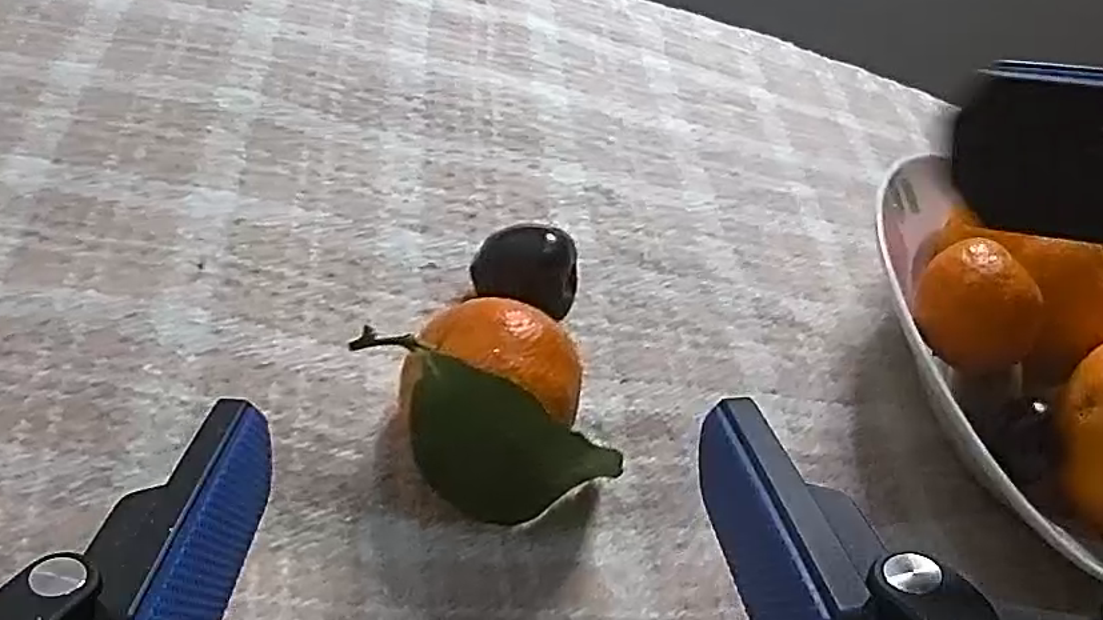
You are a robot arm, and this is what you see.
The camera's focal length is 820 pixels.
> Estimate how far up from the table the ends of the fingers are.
3.8 centimetres
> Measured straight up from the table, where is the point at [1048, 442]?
2.9 centimetres
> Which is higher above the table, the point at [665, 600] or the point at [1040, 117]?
the point at [1040, 117]
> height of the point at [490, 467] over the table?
1.7 centimetres
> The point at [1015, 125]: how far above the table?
11.9 centimetres
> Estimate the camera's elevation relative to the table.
14.7 centimetres
